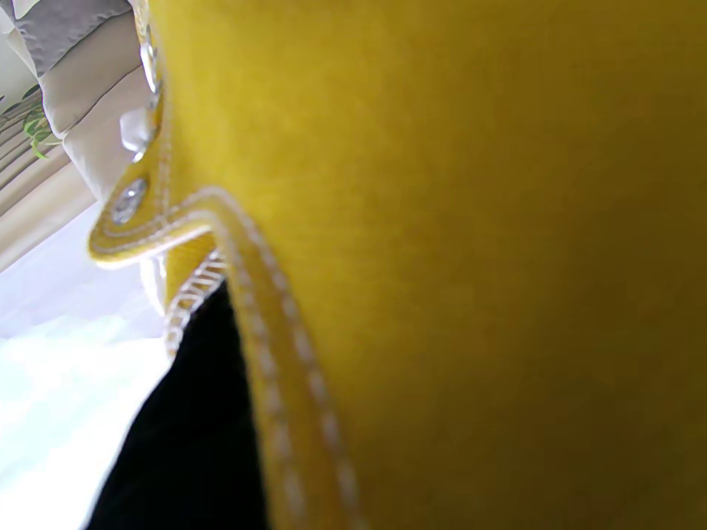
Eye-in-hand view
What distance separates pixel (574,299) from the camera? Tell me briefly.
Along the camera's viewing axis, pixel (574,299) is 5.1 centimeters out.
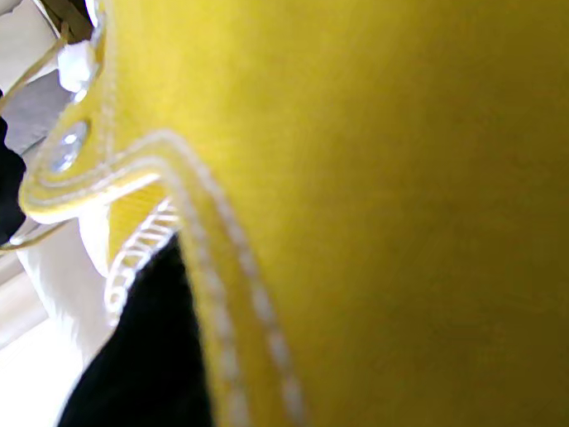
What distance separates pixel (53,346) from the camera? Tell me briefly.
Along the camera's viewing axis, pixel (53,346) is 51.6 centimeters out.
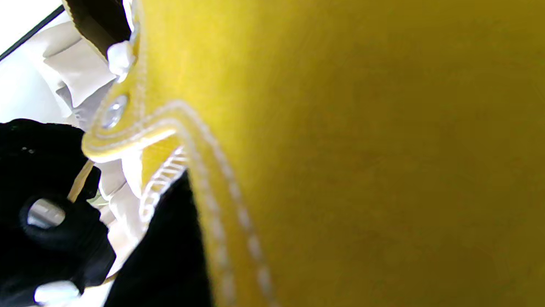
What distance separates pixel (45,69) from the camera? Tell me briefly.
Along the camera's viewing axis, pixel (45,69) is 75.6 centimeters out.
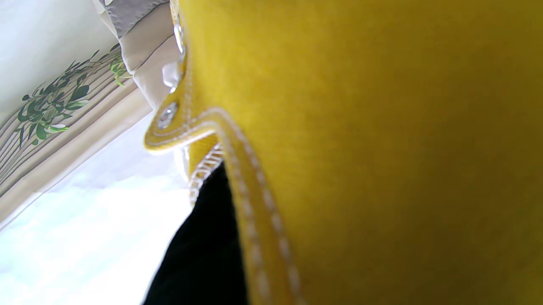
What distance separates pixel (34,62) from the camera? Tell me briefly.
Along the camera's viewing axis, pixel (34,62) is 72.1 centimeters out.
